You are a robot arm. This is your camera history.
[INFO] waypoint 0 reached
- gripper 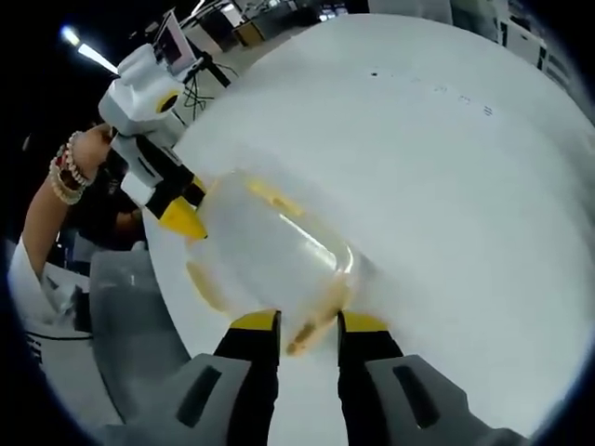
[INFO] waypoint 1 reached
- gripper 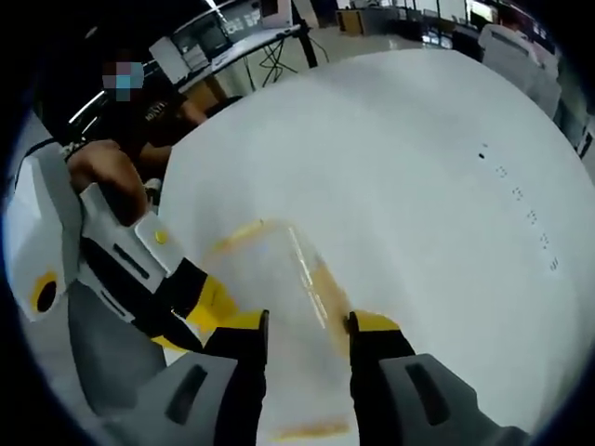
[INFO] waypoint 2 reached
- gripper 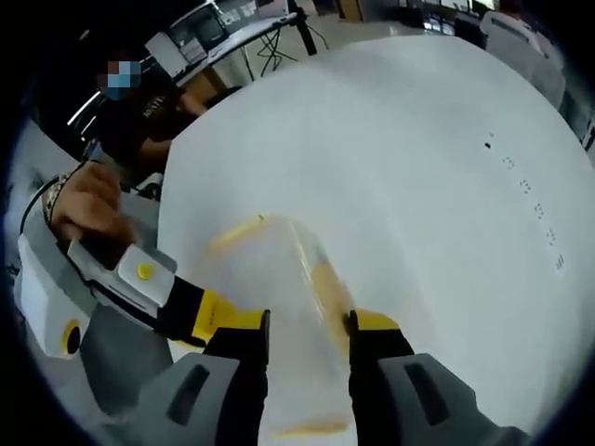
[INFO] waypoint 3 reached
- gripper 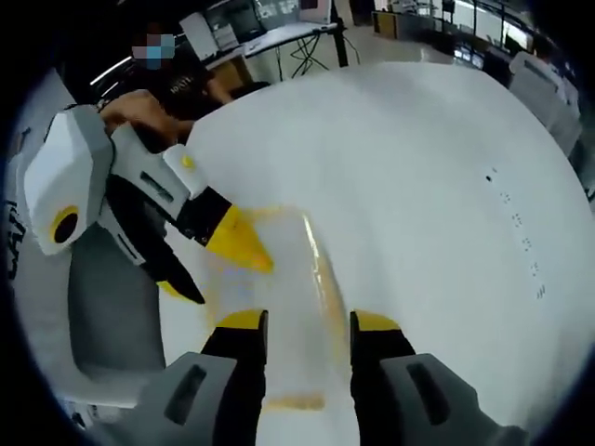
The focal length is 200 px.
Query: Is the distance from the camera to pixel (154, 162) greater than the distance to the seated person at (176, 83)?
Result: no
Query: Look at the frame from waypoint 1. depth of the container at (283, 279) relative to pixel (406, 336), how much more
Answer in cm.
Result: about 6.1 cm
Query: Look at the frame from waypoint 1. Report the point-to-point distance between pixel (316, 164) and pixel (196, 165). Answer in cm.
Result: about 28.0 cm
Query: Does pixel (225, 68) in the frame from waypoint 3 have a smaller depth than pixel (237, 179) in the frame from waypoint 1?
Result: no
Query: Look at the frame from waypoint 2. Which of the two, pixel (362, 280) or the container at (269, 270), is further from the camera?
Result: the container at (269, 270)
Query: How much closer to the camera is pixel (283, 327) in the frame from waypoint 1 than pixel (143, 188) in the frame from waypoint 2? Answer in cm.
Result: 42.7 cm
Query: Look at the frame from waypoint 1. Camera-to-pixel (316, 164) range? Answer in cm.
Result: about 26.9 cm
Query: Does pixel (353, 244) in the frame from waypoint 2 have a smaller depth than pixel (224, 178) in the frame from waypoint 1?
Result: yes
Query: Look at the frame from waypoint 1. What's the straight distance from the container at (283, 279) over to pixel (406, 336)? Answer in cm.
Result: about 14.4 cm
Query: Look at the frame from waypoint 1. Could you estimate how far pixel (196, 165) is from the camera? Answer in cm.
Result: about 37.3 cm
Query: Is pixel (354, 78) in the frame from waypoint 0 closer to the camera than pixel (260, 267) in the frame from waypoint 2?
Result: no
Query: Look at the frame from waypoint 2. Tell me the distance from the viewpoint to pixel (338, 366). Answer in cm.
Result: about 15.8 cm
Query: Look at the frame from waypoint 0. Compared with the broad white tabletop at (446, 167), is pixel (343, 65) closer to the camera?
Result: no
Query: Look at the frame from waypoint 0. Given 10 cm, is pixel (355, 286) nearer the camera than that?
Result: no
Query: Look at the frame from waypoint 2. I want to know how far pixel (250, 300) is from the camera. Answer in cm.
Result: about 21.2 cm
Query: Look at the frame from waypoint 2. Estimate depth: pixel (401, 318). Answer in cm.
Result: about 15.7 cm
